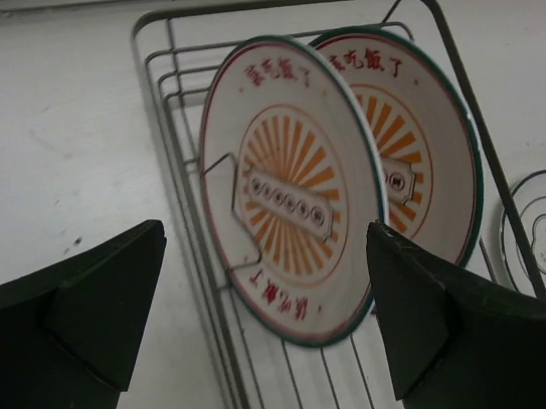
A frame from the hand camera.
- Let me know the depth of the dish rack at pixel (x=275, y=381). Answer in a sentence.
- Its depth is about 0.34m.
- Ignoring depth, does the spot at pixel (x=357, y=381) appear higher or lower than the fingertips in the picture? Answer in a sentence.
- The spot at pixel (x=357, y=381) is lower in the picture.
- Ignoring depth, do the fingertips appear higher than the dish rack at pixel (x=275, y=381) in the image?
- Yes.
